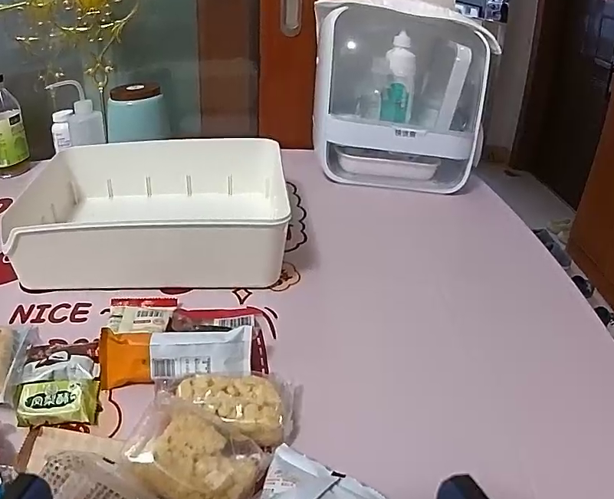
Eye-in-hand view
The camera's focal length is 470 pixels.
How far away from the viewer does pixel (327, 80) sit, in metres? Around 0.659 metres
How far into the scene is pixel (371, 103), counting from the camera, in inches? Around 27.5 inches
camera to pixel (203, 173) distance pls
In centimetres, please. Around 65.7 centimetres
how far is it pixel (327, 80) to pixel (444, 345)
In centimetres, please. Around 41.4 centimetres
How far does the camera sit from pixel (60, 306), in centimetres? Around 44.5 centimetres
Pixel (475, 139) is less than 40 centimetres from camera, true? No
